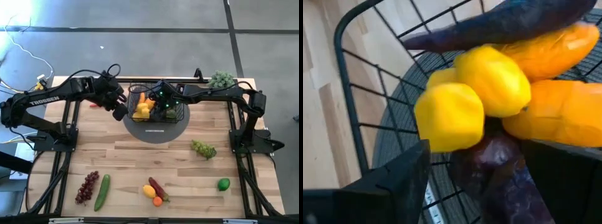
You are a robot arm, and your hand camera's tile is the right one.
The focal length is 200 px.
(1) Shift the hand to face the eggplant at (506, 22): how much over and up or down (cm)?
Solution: 2.5 to the right, 6.6 up
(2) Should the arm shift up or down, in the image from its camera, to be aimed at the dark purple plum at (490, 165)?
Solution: down
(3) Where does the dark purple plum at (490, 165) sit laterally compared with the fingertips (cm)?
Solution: 1.3 to the right
